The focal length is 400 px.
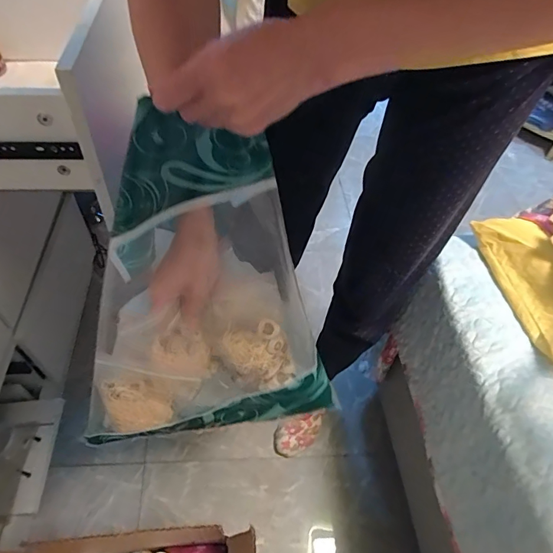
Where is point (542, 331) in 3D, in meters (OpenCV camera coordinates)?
(0.327, 0.068, 0.533)

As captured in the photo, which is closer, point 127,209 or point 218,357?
point 127,209

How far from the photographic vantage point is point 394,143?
0.513 m

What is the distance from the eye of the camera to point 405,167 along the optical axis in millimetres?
504

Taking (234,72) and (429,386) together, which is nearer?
(234,72)

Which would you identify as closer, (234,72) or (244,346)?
(234,72)

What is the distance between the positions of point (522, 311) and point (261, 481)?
1.985ft

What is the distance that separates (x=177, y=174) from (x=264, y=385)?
0.809ft

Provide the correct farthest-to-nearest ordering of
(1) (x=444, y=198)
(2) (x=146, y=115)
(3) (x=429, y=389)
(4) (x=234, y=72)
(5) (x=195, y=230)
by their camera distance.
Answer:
(3) (x=429, y=389)
(1) (x=444, y=198)
(5) (x=195, y=230)
(2) (x=146, y=115)
(4) (x=234, y=72)

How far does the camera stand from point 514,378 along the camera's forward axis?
50.9 cm

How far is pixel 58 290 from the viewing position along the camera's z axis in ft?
2.963

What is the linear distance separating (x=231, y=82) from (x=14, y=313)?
66.3 centimetres

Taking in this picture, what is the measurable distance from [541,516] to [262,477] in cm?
55.7

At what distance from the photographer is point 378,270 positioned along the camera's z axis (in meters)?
0.565

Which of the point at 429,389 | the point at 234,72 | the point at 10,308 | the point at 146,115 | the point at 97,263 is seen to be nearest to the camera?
the point at 234,72

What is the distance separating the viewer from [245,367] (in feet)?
1.412

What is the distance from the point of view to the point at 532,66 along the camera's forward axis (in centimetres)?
37.4

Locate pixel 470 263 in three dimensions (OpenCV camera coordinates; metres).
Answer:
(0.282, -0.019, 0.621)

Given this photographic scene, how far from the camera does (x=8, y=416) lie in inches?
30.62

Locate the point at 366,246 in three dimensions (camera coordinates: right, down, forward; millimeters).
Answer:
(124, -42, 579)

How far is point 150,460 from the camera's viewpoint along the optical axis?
871mm

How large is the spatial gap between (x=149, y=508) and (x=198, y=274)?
649 millimetres

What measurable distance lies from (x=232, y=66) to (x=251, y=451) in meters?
0.830
